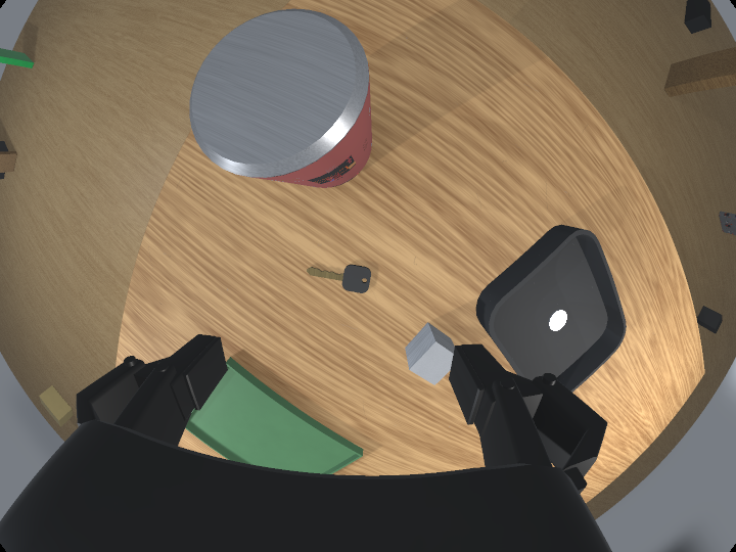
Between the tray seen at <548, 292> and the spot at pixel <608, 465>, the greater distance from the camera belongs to the spot at pixel <608, 465>.
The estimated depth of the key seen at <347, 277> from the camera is 21.2 cm.
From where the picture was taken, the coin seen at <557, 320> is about 21.7 cm away.
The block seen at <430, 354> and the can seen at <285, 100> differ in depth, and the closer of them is the can.
